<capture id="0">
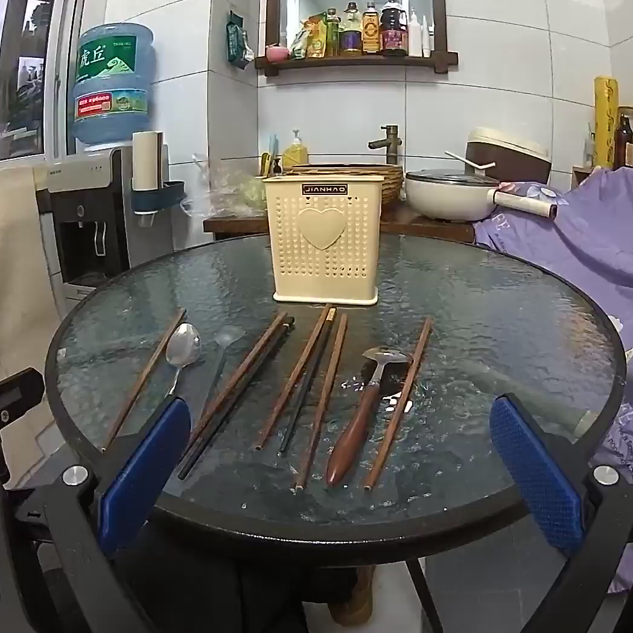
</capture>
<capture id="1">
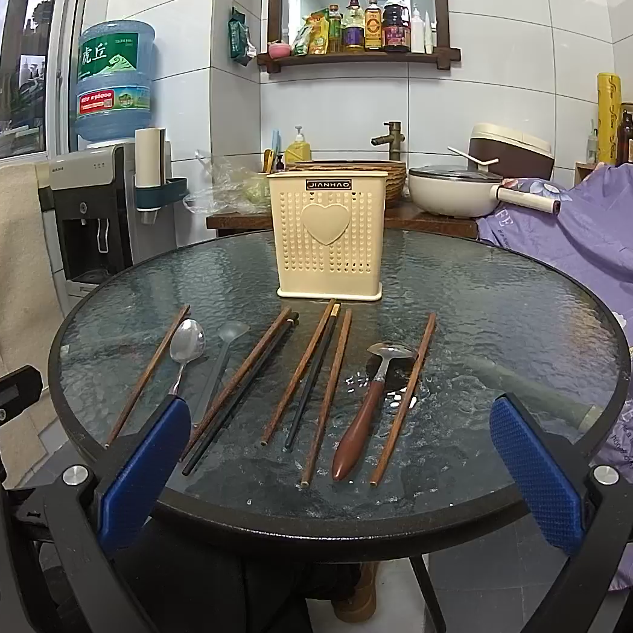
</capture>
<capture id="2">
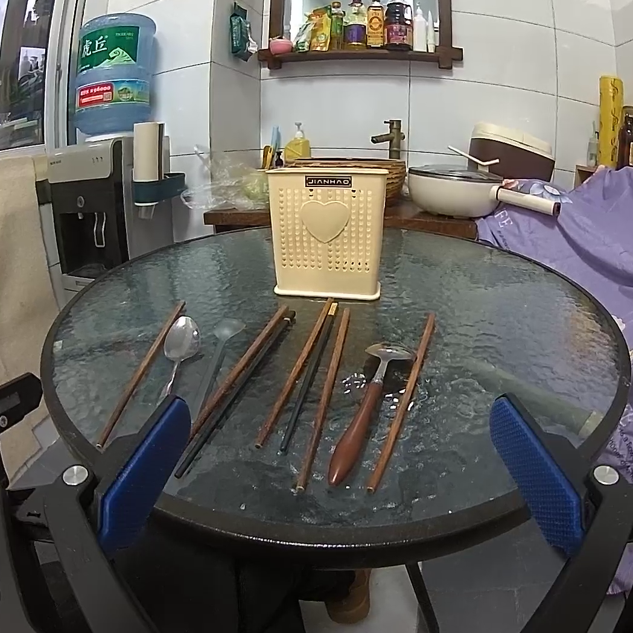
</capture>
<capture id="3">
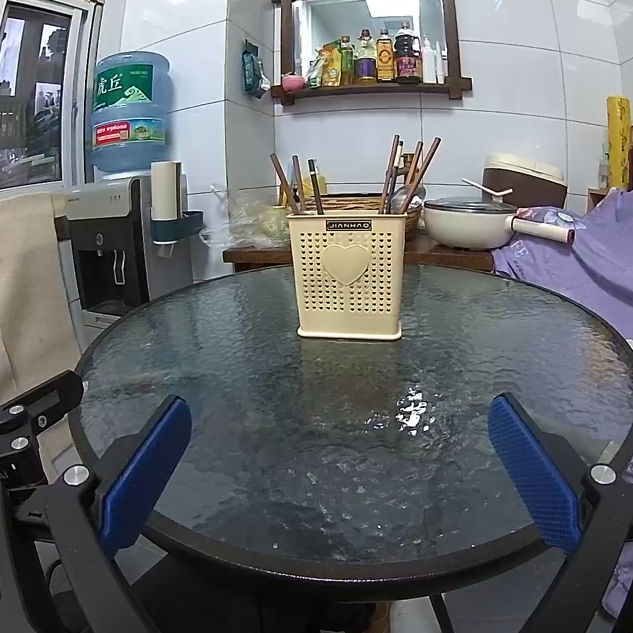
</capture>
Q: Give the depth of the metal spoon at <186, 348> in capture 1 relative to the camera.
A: Close to 33.3 centimetres.
